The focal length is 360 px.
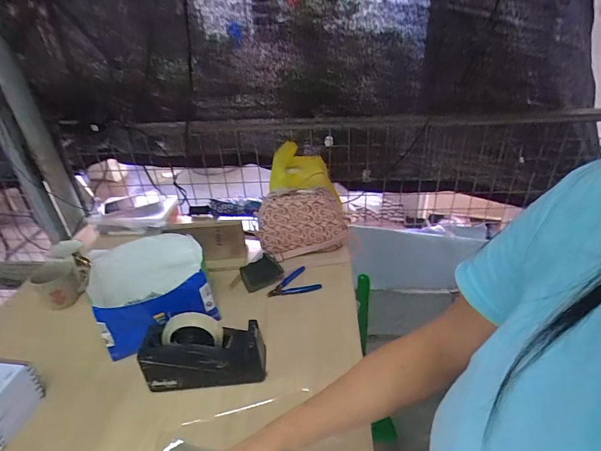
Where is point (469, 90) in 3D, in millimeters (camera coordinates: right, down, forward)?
(509, -405, 1086)

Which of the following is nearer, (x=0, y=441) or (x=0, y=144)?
(x=0, y=441)

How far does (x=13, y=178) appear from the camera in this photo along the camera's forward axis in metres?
1.207

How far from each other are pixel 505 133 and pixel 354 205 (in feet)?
1.717

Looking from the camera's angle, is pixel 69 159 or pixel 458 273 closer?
pixel 458 273

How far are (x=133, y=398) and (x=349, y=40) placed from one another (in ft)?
3.222

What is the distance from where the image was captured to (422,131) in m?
1.122

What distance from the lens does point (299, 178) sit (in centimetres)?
109.1

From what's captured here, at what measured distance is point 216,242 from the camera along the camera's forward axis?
0.956 metres

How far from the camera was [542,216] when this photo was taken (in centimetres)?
24.9

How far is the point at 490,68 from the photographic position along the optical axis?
1061mm

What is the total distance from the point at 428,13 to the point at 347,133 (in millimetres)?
387

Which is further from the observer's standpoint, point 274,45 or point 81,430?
point 274,45

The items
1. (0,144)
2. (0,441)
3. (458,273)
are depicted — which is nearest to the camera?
(458,273)

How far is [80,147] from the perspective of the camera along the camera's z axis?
114.4cm

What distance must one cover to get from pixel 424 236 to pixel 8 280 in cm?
163.2

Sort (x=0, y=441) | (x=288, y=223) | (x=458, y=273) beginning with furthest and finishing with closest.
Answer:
(x=288, y=223), (x=0, y=441), (x=458, y=273)

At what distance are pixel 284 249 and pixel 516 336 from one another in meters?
0.800

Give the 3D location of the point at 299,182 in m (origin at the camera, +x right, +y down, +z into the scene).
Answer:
(-0.003, -0.132, 1.099)

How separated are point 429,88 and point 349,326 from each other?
2.467 feet

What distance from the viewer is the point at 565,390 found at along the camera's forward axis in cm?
17.8

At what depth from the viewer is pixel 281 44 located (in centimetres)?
98.7

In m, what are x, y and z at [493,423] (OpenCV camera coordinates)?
(0.104, 0.107, 0.195)
